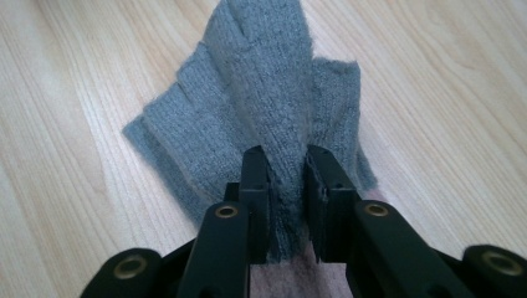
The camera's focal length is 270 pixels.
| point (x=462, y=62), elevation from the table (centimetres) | 0.0 |
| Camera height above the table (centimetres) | 15.1 |
